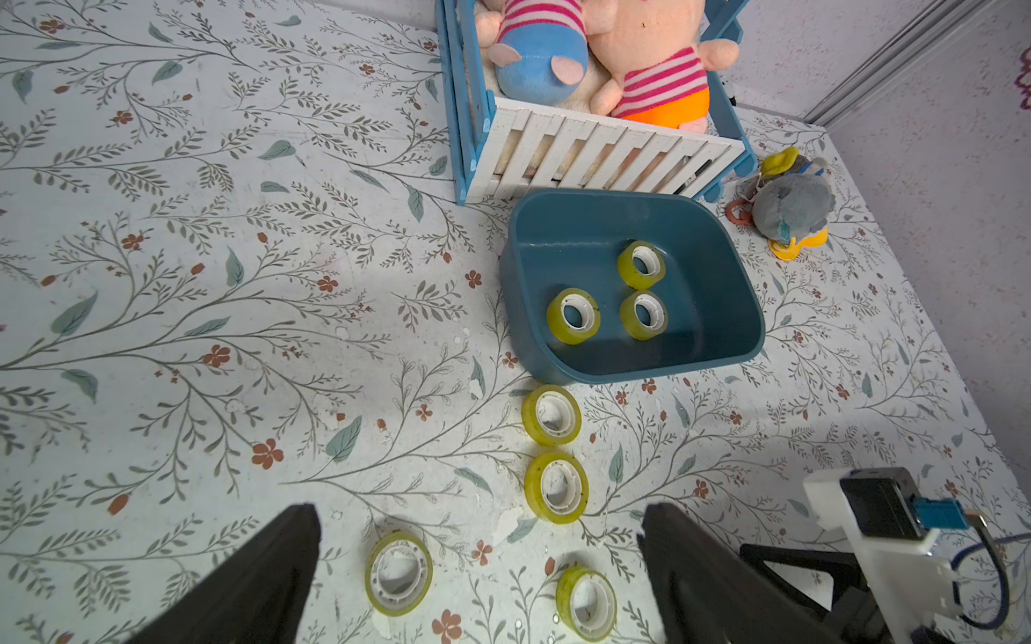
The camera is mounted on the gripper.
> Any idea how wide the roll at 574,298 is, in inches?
Approx. 1.9 inches
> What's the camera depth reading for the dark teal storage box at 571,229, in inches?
Approx. 14.8 inches
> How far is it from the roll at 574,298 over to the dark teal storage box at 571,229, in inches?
Approx. 2.8 inches
